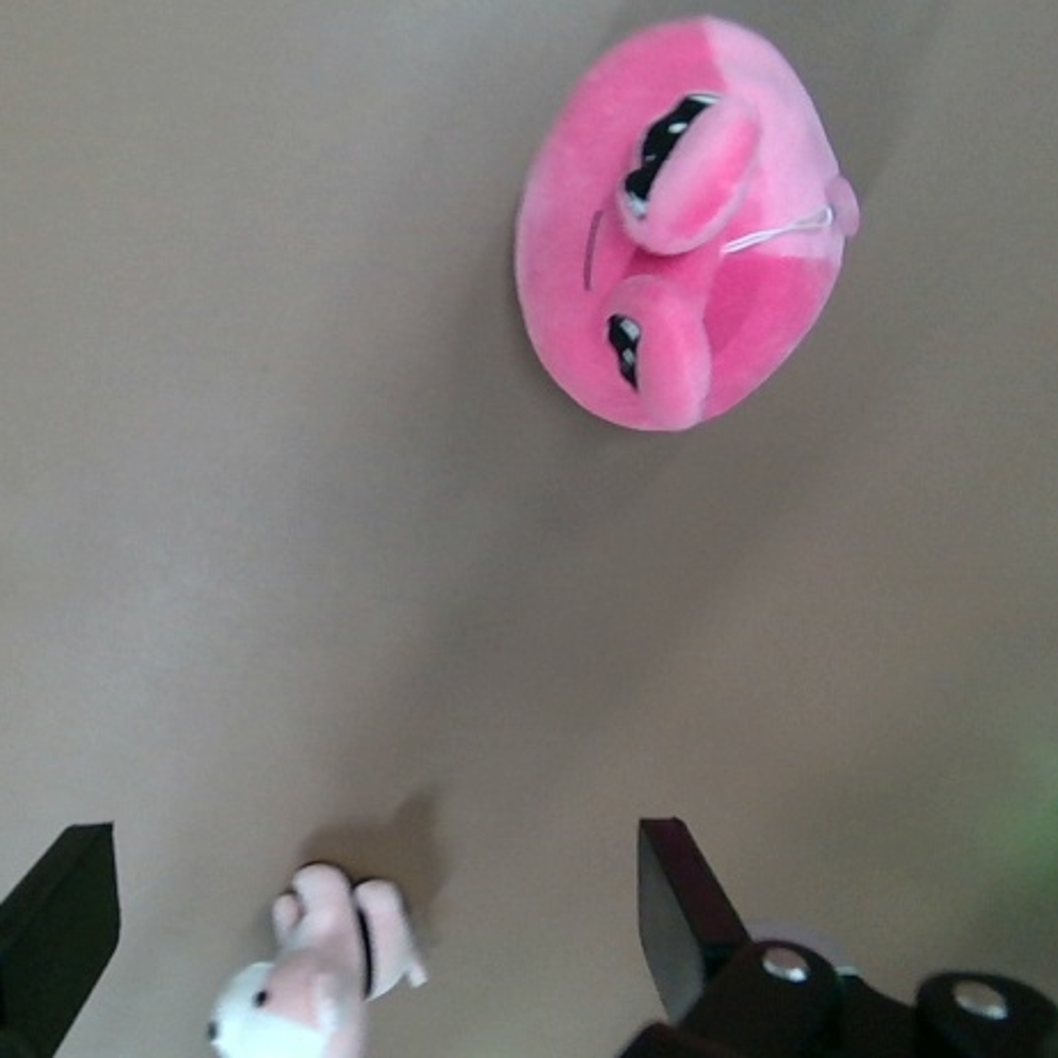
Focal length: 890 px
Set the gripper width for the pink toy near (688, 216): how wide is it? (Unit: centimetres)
14.6 centimetres
